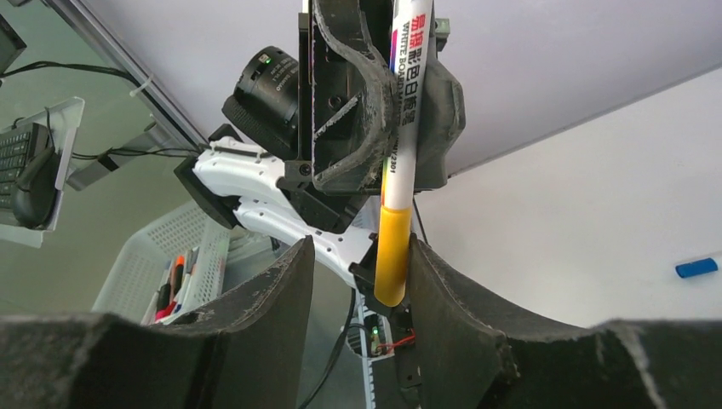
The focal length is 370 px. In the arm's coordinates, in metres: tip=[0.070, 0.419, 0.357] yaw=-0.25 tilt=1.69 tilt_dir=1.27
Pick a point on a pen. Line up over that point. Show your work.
Pen: at (404, 16)
Where the gripper would land: below the picture
Offset right in the picture ≈ 0.048 m
Offset up in the picture ≈ 0.011 m
Picture right, in the arm's axes = (cos(yaw), sin(yaw)) = (cos(-0.25), sin(-0.25)) = (0.969, -0.247)
Picture up, in the arm's axes = (-sin(yaw), cos(yaw)) = (0.247, 0.969)
Move = offset right · picture right + offset up · picture up = 0.048 · (0.969, -0.247) + 0.011 · (0.247, 0.969) = (0.049, -0.001) m
Target = tip + move = (0.070, 0.419) + (0.049, -0.001) = (0.119, 0.418) m
Length of the move = √(0.049² + (-0.001)²) = 0.049 m
Lined up to begin with (within 0.02 m)? 0.049 ≥ 0.02, so no
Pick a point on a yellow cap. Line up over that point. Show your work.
Yellow cap: at (394, 226)
Where the gripper would land: below the picture
Offset right in the picture ≈ 0.020 m
Offset up in the picture ≈ -0.010 m (measured parallel to the ground, though from here the point appears above the landing spot)
Picture right, in the arm's axes = (cos(yaw), sin(yaw)) = (cos(-0.25), sin(-0.25)) = (0.969, -0.247)
Picture up, in the arm's axes = (-sin(yaw), cos(yaw)) = (0.247, 0.969)
Move = offset right · picture right + offset up · picture up = 0.020 · (0.969, -0.247) + (-0.010) · (0.247, 0.969) = (0.017, -0.015) m
Target = tip + move = (0.070, 0.419) + (0.017, -0.015) = (0.087, 0.404) m
Length of the move = √(0.017² + (-0.015)²) = 0.023 m
Lined up to begin with (within 0.02 m)? 0.023 ≥ 0.02, so no
